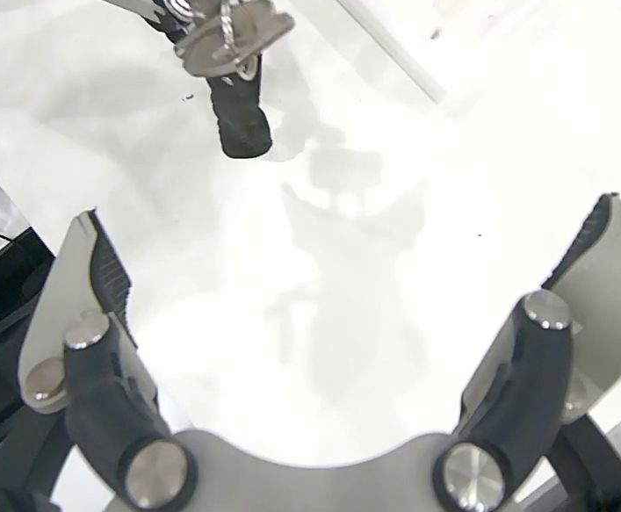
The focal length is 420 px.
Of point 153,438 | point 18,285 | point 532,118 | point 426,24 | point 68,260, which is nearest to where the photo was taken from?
point 153,438

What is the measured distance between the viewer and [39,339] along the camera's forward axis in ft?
0.307

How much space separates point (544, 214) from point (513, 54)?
6.32 inches

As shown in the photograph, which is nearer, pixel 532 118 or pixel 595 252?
pixel 595 252

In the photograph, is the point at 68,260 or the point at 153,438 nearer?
the point at 153,438

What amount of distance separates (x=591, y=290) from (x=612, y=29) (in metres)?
0.433

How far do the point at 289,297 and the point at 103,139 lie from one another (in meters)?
0.245

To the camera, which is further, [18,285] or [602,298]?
[18,285]

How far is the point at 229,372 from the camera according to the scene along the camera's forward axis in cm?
44.9

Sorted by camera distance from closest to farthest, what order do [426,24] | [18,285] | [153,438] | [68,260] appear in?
1. [153,438]
2. [68,260]
3. [426,24]
4. [18,285]

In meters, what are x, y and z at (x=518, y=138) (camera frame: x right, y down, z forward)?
(0.201, -0.113, 0.387)

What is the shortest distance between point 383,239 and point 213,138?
0.196 m

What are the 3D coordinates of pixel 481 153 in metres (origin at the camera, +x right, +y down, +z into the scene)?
(0.164, -0.099, 0.393)

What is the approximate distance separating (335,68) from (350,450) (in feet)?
1.248

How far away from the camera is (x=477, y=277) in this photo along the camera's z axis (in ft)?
1.354

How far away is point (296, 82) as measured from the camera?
15.51 inches

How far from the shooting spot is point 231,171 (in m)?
0.414

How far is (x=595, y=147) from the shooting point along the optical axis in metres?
0.382

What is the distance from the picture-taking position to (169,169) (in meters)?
0.419

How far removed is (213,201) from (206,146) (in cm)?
5.5

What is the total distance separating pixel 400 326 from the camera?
42.7cm

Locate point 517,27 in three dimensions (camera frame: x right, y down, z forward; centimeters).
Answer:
(18.3, -20.1, 33.5)

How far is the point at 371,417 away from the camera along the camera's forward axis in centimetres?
44.3
